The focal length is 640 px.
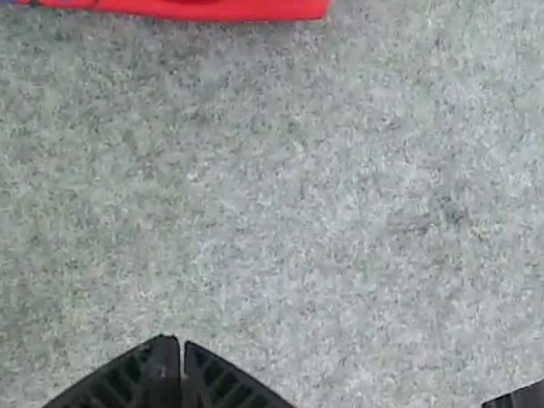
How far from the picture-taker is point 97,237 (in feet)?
0.837

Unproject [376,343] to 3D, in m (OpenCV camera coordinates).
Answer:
(0.050, 0.067, 0.308)

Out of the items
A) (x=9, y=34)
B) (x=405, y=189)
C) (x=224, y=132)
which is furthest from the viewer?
(x=405, y=189)

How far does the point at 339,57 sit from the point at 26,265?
0.526 ft

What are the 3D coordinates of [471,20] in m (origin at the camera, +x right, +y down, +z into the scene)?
(0.092, -0.085, 0.314)

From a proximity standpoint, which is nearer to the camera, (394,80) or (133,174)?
(133,174)

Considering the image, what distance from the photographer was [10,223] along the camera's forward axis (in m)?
0.243

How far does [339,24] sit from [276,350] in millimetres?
147

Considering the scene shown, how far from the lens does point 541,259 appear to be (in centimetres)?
34.0

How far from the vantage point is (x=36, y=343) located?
24.9 centimetres

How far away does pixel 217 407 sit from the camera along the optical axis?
0.363 feet

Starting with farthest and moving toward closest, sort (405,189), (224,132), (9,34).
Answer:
(405,189) → (224,132) → (9,34)

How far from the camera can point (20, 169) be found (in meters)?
0.243

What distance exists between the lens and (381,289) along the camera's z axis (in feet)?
1.008

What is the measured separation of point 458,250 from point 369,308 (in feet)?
0.180

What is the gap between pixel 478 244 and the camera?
32.5 centimetres

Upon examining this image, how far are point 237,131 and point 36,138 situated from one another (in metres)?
0.082

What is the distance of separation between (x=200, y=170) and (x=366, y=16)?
0.102 m

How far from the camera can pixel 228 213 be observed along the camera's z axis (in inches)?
10.86

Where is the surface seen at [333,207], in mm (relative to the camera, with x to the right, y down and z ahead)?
(28, 2, 295)

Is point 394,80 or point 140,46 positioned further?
point 394,80

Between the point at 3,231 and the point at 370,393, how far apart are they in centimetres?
18.5

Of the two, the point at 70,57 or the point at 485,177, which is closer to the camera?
the point at 70,57
